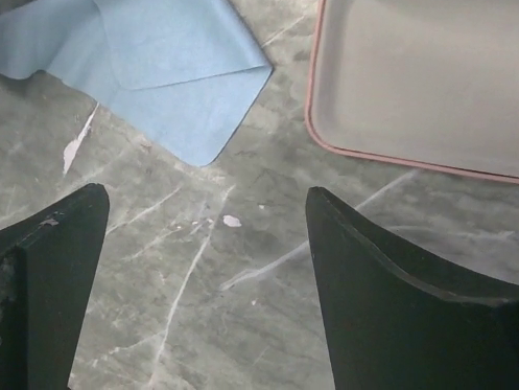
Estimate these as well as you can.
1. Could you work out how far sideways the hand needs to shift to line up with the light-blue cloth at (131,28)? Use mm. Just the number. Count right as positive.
-36
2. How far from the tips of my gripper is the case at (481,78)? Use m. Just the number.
0.111
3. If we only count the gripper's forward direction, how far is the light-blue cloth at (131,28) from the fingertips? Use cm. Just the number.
9.0
